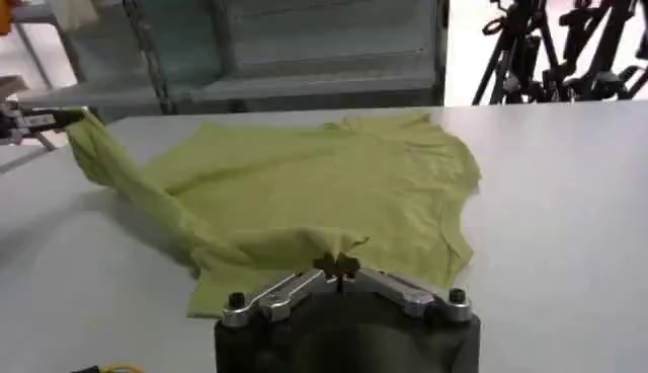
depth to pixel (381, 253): 0.300 m
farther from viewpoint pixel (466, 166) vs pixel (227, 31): pixel (227, 31)
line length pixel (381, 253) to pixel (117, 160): 0.313 m
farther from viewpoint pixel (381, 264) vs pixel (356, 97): pixel (356, 97)
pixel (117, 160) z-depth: 0.381 m
